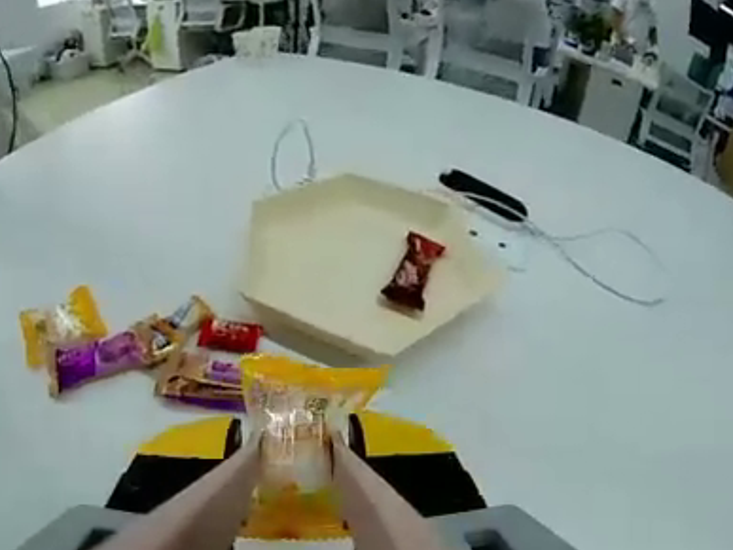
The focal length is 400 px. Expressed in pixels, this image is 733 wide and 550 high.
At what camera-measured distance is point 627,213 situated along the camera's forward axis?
1.653ft

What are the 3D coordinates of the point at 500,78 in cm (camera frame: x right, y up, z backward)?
(62.0, 82.3, -152.9)

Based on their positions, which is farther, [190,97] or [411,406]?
[190,97]

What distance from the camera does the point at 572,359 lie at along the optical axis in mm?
303

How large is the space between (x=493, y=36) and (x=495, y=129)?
1129mm

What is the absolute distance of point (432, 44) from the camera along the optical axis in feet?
5.187

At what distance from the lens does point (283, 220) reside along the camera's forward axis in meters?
0.367

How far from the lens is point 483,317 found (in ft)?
1.079

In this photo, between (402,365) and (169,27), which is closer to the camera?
(402,365)

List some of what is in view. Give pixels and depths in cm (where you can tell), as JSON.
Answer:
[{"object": "broad white table", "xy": [669, 387]}, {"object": "purple wrapper", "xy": [105, 361], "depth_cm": 22.5}, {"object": "shallow cream hexagonal plastic tray", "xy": [338, 270], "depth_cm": 34.2}, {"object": "thin white cable", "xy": [593, 256]}, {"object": "small glossy brown-and-red wrapped bar", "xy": [408, 270], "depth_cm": 33.1}, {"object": "clear crinkled yellow-edged snack packet", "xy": [298, 423]}]

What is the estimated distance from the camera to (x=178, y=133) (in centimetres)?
51.7

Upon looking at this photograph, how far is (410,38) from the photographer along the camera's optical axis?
1628 mm

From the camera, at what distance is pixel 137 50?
321.6 centimetres

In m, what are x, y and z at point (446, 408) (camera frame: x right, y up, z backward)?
(0.057, -0.092, -0.262)

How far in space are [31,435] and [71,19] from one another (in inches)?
208.52

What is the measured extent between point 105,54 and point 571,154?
4.589 meters

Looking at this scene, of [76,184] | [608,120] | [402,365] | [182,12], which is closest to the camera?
[402,365]

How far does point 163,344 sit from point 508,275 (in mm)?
305
